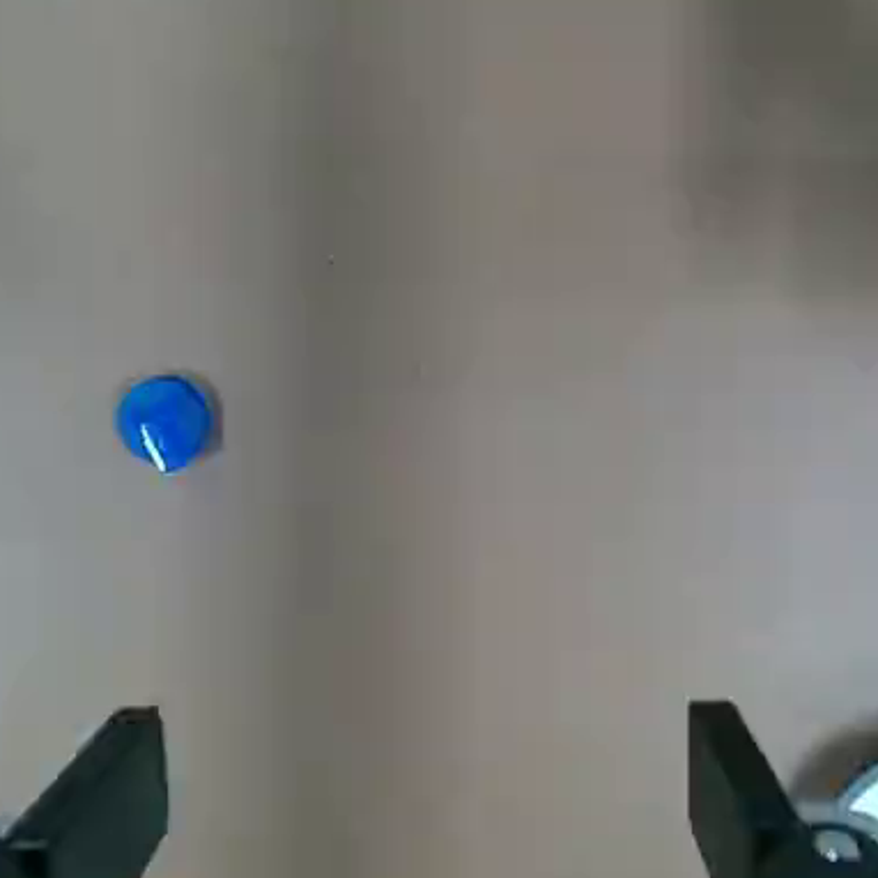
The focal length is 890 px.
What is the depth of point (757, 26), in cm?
61.0
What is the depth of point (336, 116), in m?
0.618
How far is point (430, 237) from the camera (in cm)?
62.4
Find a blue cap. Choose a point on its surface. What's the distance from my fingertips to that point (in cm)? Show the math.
Where the fingertips would meet: at (434, 708), depth ~ 15.6 cm
Blue cap: at (166, 417), depth ~ 60.2 cm
Ahead = object depth - fingertip depth = 60.2 - 15.6 = 44.6 cm
Right of the fingertips ~ -20.6 cm
Down from the fingertips ~ -4.1 cm
Straight-line distance = sqrt(ahead**2 + right**2 + down**2) = sqrt(44.6**2 + (-20.6)**2 + (-4.1)**2) = 49.3 cm
